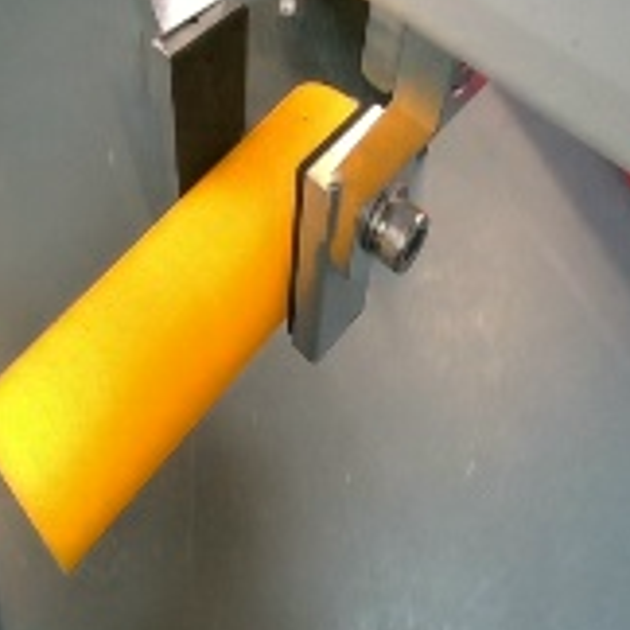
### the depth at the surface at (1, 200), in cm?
27.8 centimetres

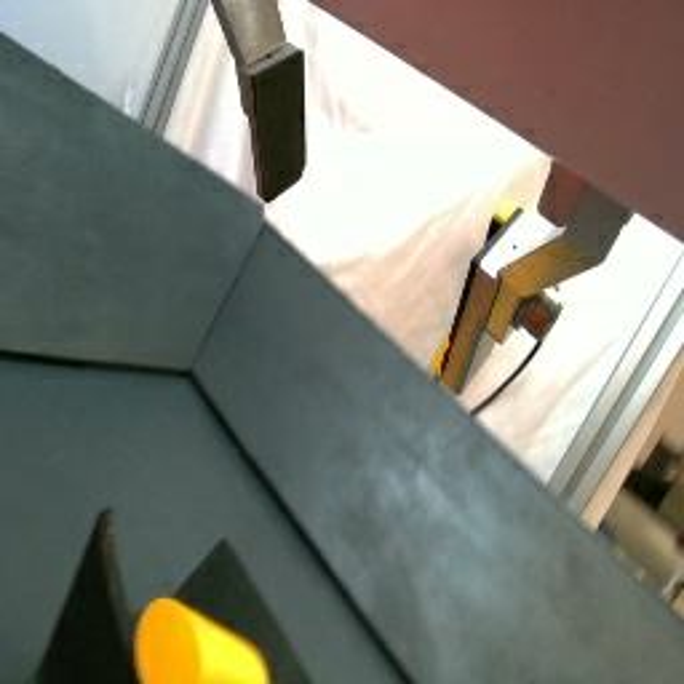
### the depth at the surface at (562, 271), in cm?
8.9 centimetres

